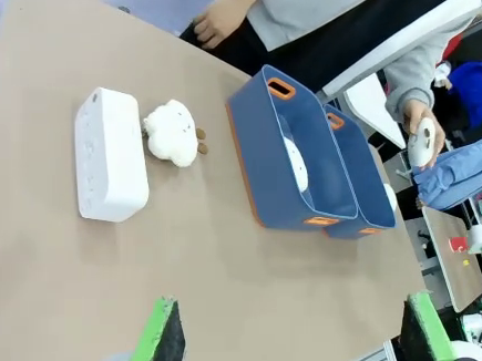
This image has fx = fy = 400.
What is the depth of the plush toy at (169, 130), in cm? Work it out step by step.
True size ~ 8.7 cm
Opposite edges: (154, 109), (192, 163)
Size in the image = sqrt((192 - 154)**2 + (163 - 109)**2) = 66 px
Depth = focal length * true size / size in the image = 400 * 8.7 / 66 = 52.7 cm
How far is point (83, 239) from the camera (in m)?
0.38
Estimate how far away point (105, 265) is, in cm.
38.7
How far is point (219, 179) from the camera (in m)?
0.60
